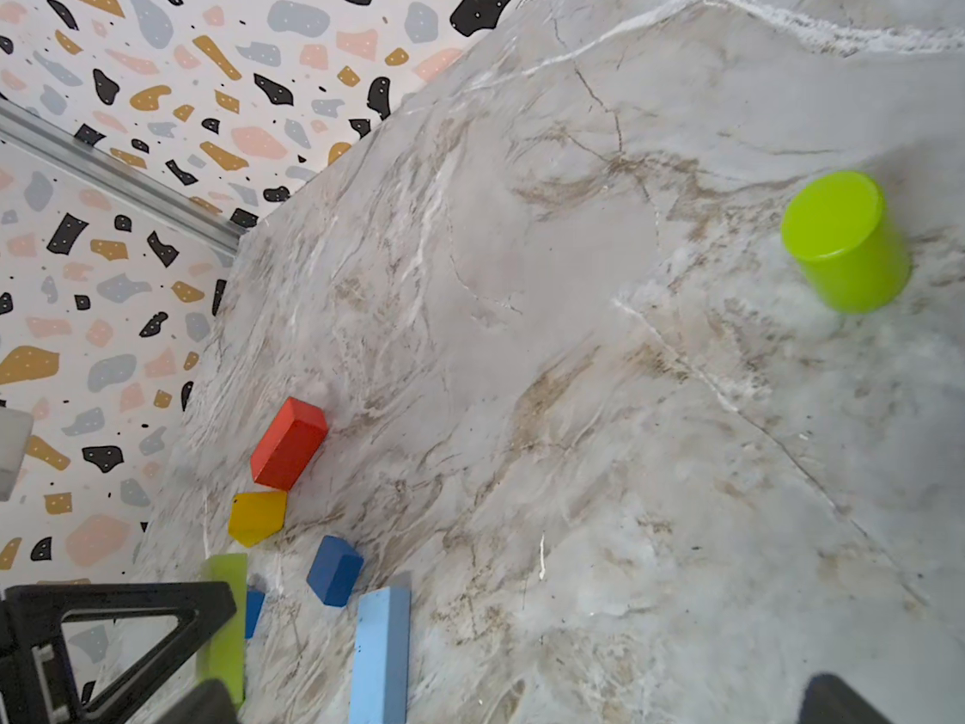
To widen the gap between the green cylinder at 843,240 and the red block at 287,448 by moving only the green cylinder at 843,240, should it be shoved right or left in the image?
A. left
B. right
B
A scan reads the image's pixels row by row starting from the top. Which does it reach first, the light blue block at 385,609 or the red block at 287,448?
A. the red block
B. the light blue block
A
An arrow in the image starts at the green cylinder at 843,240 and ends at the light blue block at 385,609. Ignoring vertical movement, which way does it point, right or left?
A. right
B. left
B
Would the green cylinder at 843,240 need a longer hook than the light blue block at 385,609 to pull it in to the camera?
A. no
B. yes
A
